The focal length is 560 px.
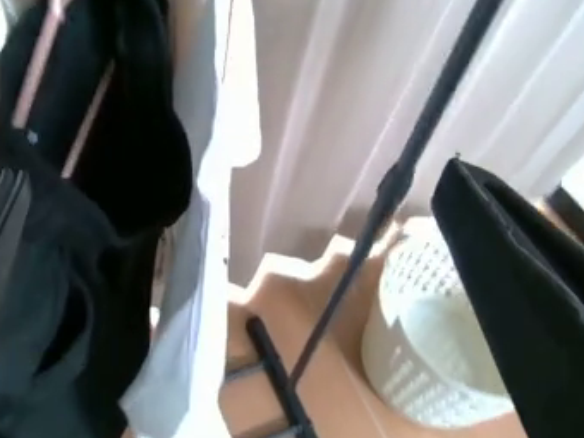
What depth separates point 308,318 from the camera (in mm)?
1489

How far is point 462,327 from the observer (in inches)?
59.01

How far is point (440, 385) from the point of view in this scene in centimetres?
116.7

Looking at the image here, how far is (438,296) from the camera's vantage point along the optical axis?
60.64 inches

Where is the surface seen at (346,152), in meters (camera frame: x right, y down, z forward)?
(0.099, -0.130, 1.116)

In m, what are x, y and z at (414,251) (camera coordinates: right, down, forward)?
(0.278, 0.077, 1.379)

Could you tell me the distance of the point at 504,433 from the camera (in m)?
1.394

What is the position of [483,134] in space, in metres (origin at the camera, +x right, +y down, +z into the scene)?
(0.398, -0.180, 1.272)

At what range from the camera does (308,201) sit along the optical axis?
1.252m

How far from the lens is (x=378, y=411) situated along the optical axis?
4.505 feet

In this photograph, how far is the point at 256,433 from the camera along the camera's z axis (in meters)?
1.292

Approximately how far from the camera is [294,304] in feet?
4.958
